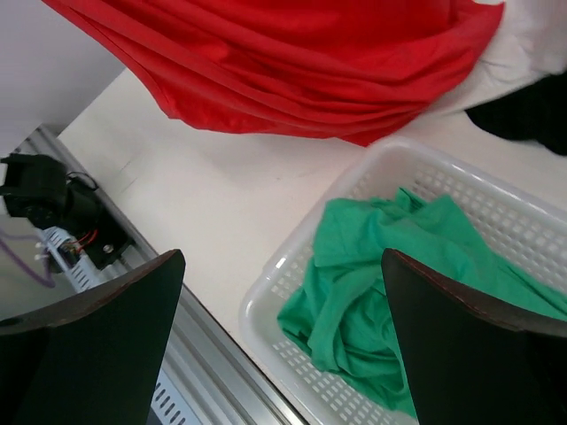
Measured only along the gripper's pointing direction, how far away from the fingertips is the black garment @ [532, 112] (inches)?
About 11.0 in.
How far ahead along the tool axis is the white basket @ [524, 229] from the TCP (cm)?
About 11.1 cm.
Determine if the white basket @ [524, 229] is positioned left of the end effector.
Nope.
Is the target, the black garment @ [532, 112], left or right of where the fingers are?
Right.
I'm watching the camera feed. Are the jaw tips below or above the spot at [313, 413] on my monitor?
Above.
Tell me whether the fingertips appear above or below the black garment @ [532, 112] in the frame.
Below.
